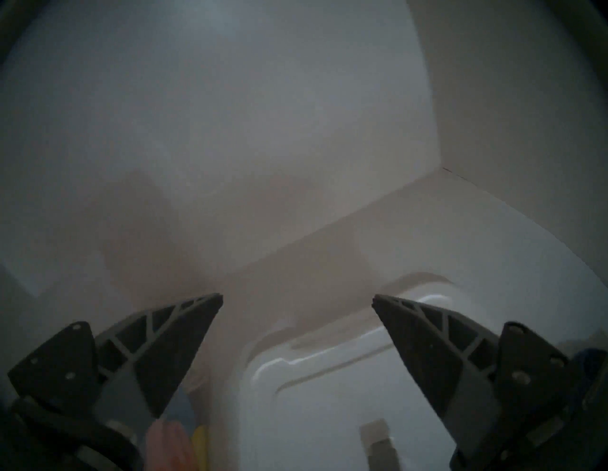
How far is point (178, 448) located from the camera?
0.19 meters

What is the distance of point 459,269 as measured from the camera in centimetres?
27.5

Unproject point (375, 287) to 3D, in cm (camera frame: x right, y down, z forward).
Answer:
(10.3, 7.6, 31.4)

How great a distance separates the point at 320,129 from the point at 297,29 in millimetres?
145

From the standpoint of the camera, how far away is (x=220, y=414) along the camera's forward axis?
263 millimetres

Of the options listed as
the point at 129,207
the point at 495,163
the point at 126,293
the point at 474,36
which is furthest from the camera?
the point at 126,293

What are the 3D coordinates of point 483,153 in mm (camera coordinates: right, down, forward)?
(278, -120, 313)

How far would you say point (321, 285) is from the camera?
35.8 cm

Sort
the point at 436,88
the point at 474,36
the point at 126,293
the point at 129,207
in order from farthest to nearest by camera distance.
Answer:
the point at 126,293 → the point at 129,207 → the point at 436,88 → the point at 474,36

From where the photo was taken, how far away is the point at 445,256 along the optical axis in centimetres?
29.9

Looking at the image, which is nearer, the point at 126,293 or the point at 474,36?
the point at 474,36

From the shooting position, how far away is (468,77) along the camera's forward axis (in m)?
0.26

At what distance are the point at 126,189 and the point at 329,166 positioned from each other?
13.53 inches

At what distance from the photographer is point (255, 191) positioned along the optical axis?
39.7cm

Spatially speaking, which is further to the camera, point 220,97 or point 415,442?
point 220,97

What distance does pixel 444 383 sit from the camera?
6.1cm

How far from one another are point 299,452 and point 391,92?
0.49 metres

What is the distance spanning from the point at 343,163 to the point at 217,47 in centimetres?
26.0

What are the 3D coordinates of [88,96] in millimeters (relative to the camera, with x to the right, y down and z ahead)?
(-308, -198, 261)

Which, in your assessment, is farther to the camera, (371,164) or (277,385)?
(371,164)

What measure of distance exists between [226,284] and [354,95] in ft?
1.36

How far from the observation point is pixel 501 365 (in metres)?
0.05

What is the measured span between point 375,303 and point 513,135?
31.3cm
